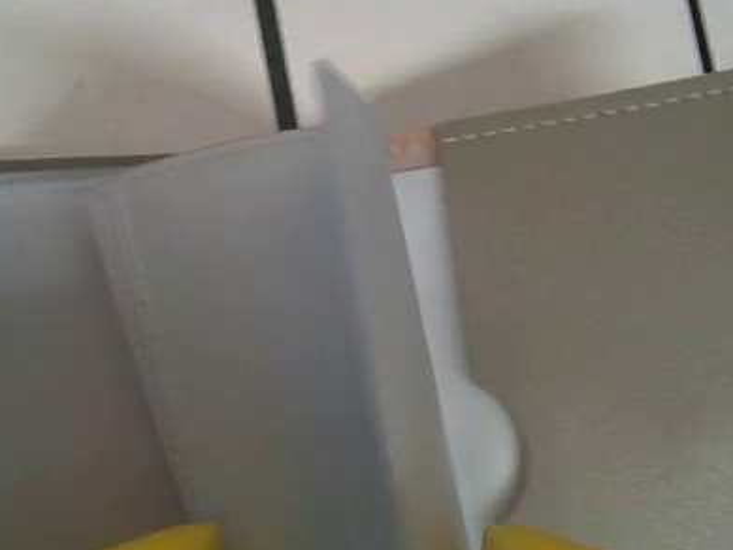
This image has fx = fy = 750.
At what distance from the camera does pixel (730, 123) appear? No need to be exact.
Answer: Depth: 0.11 metres.
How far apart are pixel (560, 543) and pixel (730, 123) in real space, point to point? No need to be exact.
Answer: Straight line: 0.06 metres.
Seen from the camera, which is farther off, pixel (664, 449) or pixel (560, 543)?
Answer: The farther one is pixel (664, 449).
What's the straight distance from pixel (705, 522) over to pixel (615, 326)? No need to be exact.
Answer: approx 0.03 metres
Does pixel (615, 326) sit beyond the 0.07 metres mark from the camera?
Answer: Yes
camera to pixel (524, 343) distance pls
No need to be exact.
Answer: Its depth is about 0.11 metres.
